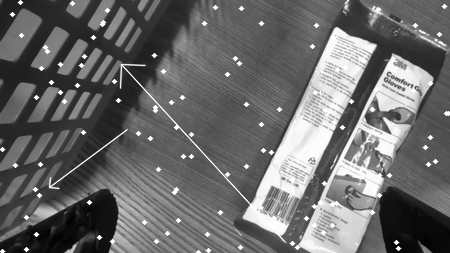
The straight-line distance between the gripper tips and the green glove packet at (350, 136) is 22 cm.
